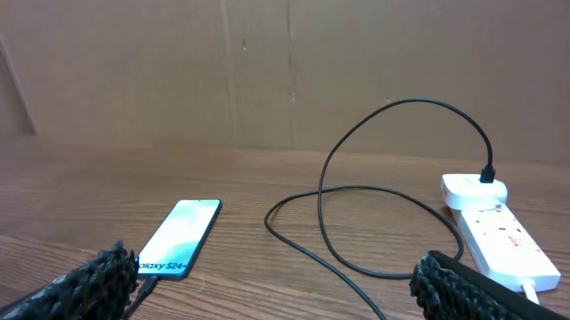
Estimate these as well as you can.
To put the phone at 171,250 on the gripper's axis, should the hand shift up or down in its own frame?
Down.

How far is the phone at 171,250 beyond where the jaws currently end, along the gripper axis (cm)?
21.3 centimetres.

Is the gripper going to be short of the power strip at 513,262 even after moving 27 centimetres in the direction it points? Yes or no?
No.

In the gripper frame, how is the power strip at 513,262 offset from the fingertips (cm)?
Right 23.3 centimetres, then down 14.5 centimetres, then forward 15.0 centimetres.

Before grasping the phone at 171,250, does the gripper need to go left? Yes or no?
Yes.

